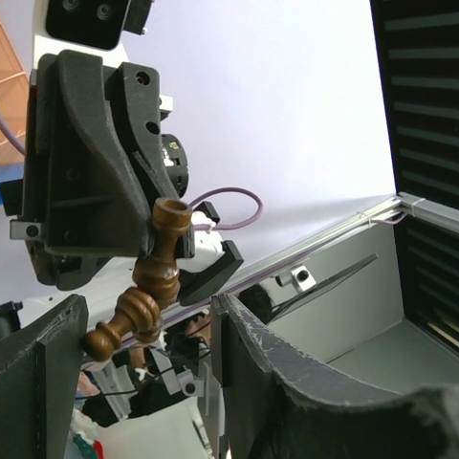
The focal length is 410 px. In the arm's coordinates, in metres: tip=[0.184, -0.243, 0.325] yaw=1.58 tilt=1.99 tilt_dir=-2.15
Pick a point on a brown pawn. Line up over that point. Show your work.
Brown pawn: at (137, 316)
Spot straight below the gripper: (153, 302)
Offset right in the image ≈ 0.002 m
Offset up in the image ≈ -0.004 m
Image right, in the arm's axes = (cos(yaw), sin(yaw)) = (cos(1.58), sin(1.58)) = (-0.009, 1.000)
Image up, in the arm's axes = (-sin(yaw), cos(yaw)) = (-1.000, -0.009)
Move = offset right * image right + offset up * image up = 0.002 * (-0.009, 1.000) + (-0.004) * (-1.000, -0.009) = (0.004, 0.002) m
New position = tip + move = (0.184, -0.243) + (0.004, 0.002) = (0.188, -0.241) m
Length of the move = sqrt(0.004^2 + 0.002^2) = 0.004 m
Lined up to begin with (within 0.02 m)? 0.004 < 0.02, so yes
